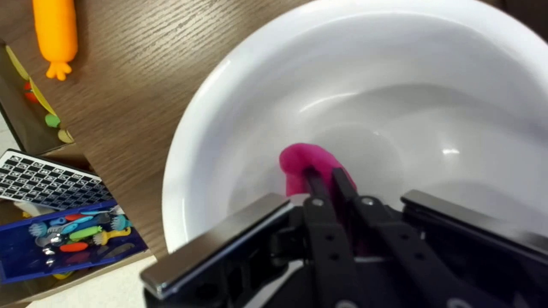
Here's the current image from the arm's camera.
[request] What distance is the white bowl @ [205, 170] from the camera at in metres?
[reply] 0.162
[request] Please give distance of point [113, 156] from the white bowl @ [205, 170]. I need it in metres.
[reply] 0.095
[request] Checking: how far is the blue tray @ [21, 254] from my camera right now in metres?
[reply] 0.754
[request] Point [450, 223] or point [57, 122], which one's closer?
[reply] point [450, 223]
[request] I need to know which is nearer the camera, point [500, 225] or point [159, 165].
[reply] point [500, 225]
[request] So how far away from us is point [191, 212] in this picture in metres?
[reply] 0.160
